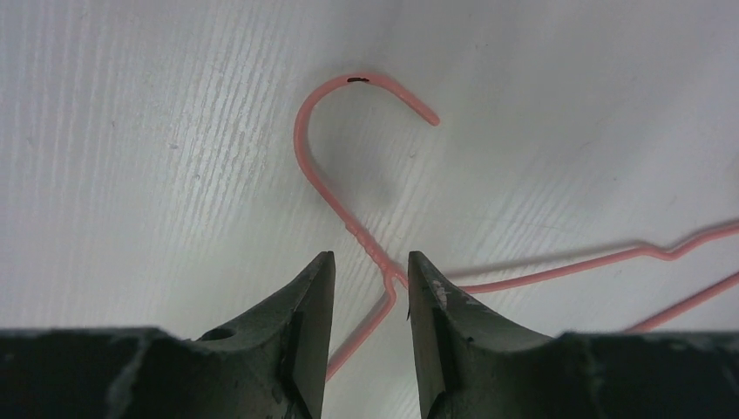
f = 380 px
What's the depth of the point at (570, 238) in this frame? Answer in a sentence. Measured from the camera, the point at (570, 238) is 19cm away.
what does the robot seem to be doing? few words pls picking up a hanger
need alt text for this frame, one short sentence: Two dark gripper fingers reach toward a pink coat hanger on a pale surface.
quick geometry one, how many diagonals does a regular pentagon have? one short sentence A regular pentagon has five diagonals.
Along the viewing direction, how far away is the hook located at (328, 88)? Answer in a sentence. By my estimate, the hook located at (328, 88) is 15cm from the camera.
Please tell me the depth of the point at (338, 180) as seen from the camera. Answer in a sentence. The distance between the lens and the point at (338, 180) is 16cm.
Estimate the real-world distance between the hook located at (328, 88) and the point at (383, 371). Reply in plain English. Straight-line distance, the hook located at (328, 88) to the point at (383, 371): 16cm.
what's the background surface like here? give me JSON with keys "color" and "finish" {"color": "light grey", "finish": "smooth and plain"}
